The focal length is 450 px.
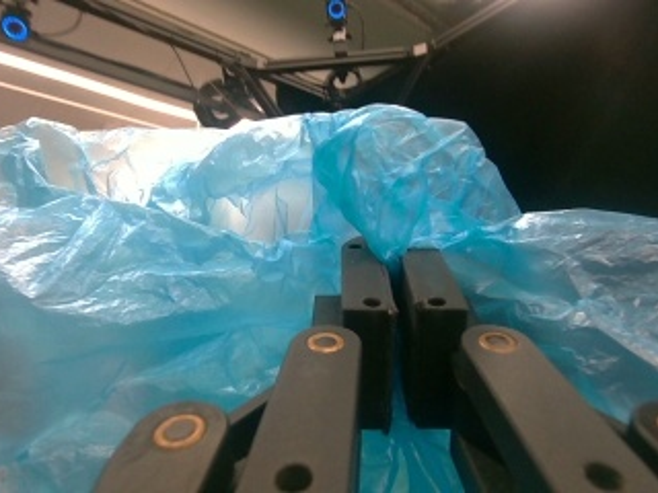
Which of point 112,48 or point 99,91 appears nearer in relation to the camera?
point 112,48

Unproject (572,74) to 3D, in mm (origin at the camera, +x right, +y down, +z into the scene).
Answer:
(635, -448, 1141)

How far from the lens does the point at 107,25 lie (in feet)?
4.729

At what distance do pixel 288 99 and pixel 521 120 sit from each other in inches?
32.95

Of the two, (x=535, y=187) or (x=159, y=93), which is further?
(x=159, y=93)

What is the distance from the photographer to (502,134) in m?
1.321

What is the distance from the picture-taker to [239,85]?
5.373 feet

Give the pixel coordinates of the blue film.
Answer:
(212, 255)

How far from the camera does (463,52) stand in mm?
1379

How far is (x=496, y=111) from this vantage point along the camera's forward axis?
1.324 m

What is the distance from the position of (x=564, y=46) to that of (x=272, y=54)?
1.048m

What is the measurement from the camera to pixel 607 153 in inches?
43.25

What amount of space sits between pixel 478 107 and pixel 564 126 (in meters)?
0.279

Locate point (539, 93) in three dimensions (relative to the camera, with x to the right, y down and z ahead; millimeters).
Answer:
(583, -424, 1214)

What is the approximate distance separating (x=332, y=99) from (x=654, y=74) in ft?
3.390

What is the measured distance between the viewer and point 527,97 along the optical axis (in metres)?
1.243

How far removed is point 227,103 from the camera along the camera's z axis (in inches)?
67.09

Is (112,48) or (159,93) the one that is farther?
(159,93)
